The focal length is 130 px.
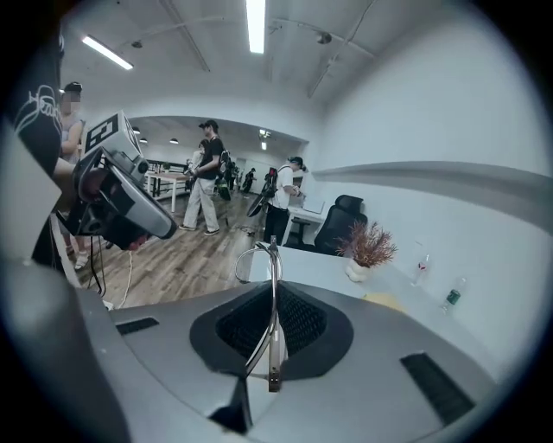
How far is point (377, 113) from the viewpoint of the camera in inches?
35.11

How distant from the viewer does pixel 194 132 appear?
3515 millimetres

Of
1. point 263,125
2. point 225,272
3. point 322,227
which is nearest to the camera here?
point 225,272

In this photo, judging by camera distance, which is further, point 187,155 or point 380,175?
point 187,155

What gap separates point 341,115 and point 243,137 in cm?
343.3

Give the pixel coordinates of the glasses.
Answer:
[258,257]

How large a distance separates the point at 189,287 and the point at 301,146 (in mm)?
3476

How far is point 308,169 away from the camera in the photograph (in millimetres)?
2635

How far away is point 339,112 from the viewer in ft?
5.588

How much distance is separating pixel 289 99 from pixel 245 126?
1110mm

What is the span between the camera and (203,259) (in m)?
1.446

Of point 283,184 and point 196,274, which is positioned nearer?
point 196,274

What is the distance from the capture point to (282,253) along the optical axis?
610 millimetres

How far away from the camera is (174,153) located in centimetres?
362.5

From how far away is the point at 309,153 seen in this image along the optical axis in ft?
8.399

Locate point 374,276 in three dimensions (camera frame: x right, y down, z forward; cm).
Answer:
(52.8, 30.6, 57.1)

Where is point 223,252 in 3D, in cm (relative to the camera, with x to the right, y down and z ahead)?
(-73.5, 45.7, 172.1)

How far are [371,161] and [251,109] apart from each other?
2.541 meters
